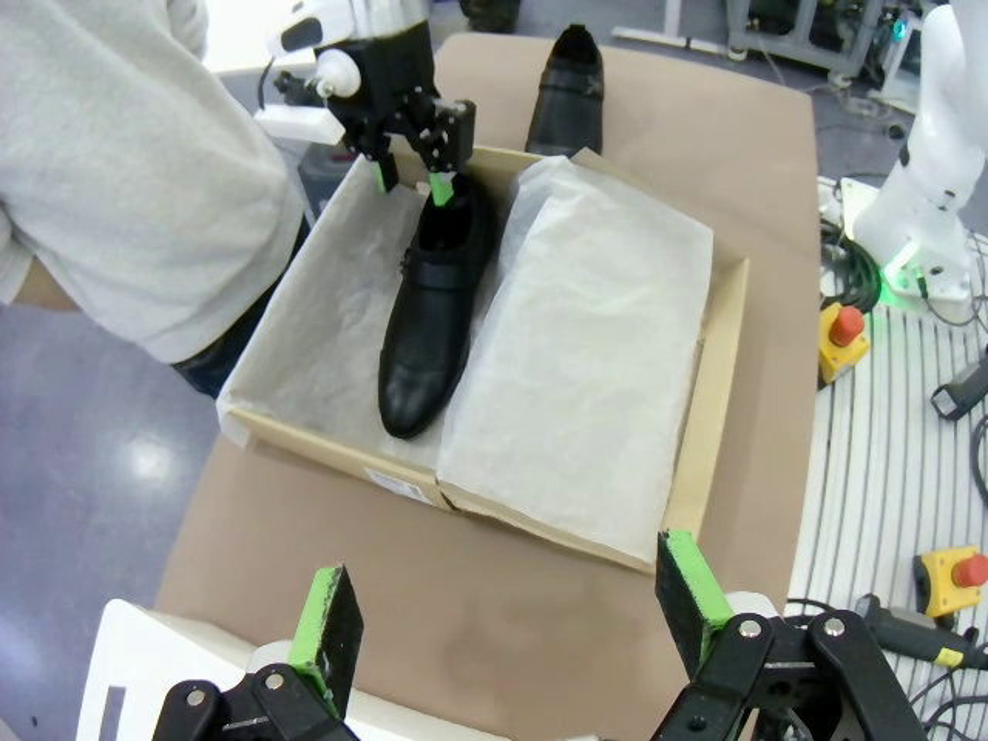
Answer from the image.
Question: What depth would a depth sensor at the camera report for the white tissue paper at 561,433 (centimetres)? Tell me briefly.
Answer: The depth of the white tissue paper at 561,433 is 41.8cm.

Question: What depth would a depth sensor at the camera report for the white label (centimetres)? Tell me briefly.
Answer: The depth of the white label is 43.8cm.

Question: What depth would a depth sensor at the camera report for the shoe at 426,338 (centimetres)? Tell me briefly.
Answer: The depth of the shoe at 426,338 is 48.8cm.

Question: Ignore everything else; how wide is the shoe at 426,338 (centimetres)? Tell me briefly.
Answer: The width of the shoe at 426,338 is 7.0cm.

Question: Can u tell how long the shoe at 426,338 is
(in centimetres) Tell me briefly.
Answer: A ruler laid along the shoe at 426,338 would read about 25.3cm.

